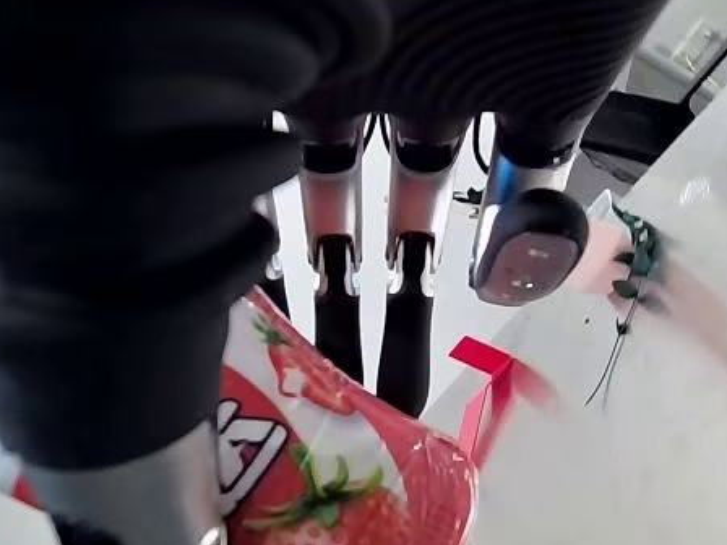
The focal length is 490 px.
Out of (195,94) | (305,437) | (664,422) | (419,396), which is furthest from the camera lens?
(664,422)

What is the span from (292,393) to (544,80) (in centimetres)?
6.6

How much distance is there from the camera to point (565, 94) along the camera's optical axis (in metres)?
0.083

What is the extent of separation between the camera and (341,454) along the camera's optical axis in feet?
0.289

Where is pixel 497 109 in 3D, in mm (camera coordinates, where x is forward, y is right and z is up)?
(87, 22, 27)

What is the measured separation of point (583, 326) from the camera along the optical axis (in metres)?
0.472

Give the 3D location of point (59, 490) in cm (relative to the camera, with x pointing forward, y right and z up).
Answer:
(6.2, -4.1, -3.0)

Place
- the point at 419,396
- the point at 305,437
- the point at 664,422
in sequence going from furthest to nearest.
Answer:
the point at 664,422 > the point at 419,396 > the point at 305,437

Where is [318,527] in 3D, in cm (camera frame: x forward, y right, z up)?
(8.4, -0.8, -4.6)

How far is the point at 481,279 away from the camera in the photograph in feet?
0.402

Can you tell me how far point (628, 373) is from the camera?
368mm

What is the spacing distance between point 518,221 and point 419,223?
0.041m

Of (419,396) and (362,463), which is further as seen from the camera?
(419,396)

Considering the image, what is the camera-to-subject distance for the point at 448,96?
0.276 ft

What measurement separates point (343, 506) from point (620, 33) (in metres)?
0.087

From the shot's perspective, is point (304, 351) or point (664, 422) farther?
point (664, 422)

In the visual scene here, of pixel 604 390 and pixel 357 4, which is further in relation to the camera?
pixel 604 390

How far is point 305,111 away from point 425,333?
0.279 ft

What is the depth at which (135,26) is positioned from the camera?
0.148 ft

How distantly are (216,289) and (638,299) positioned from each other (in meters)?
0.436

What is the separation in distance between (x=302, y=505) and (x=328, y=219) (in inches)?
3.30

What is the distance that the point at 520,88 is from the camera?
81 mm

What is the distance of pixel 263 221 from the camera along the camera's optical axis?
64 millimetres
